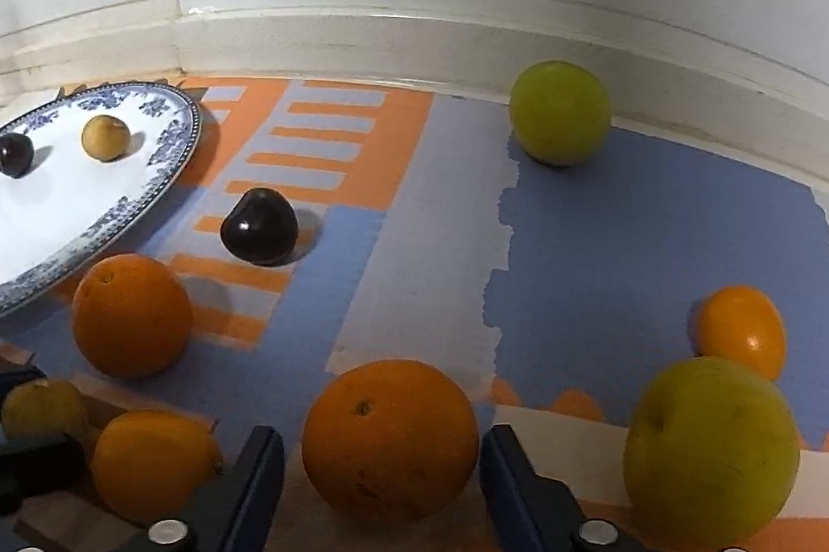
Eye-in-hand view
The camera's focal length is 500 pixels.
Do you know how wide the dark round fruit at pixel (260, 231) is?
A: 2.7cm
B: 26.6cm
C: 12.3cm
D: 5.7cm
A
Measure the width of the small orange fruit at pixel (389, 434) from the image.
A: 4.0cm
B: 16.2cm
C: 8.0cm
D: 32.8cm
A
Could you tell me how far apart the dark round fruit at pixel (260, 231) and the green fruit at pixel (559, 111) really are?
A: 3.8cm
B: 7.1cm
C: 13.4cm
C
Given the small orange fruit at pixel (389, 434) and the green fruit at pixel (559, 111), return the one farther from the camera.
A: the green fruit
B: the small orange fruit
A
